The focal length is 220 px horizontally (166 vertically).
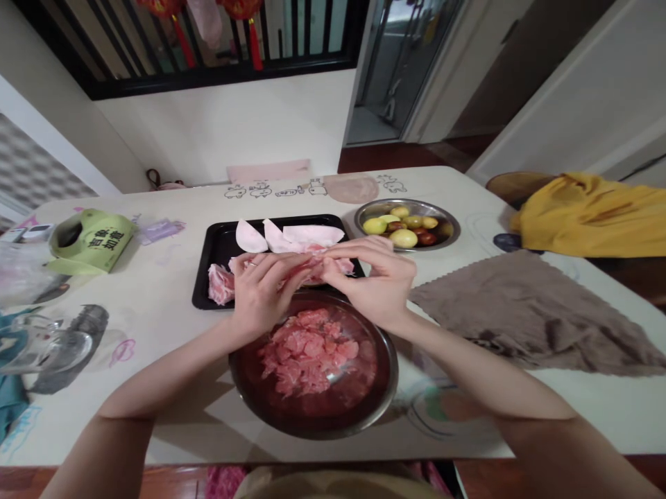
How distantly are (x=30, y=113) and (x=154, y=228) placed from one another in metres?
0.600

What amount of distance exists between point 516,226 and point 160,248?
0.840m

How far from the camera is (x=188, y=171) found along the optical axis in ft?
3.222

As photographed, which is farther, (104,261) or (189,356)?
(104,261)

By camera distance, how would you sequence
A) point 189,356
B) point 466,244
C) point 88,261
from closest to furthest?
point 189,356, point 88,261, point 466,244

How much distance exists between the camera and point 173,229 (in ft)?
1.586

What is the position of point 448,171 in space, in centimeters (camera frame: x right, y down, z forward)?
(33.7, -32.2, 79.5)

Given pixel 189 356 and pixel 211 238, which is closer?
pixel 189 356

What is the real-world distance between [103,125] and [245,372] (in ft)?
4.283

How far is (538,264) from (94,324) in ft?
2.926

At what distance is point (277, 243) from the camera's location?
0.481 m

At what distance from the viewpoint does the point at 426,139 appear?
254.6cm

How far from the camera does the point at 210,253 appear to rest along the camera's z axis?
1.407ft

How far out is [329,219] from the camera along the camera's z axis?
53.4 centimetres

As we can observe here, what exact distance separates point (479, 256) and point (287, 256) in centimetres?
46.1

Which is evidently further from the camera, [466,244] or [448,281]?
[466,244]

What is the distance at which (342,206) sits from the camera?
627 millimetres

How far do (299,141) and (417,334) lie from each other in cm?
110.4

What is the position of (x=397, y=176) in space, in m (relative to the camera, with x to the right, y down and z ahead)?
(0.188, -0.305, 0.758)

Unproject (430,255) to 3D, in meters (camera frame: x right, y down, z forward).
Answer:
(0.196, 0.016, 0.538)

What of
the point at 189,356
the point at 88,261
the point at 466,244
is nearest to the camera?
the point at 189,356

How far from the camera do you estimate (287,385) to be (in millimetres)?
303

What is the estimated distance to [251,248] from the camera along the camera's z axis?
1.505 ft
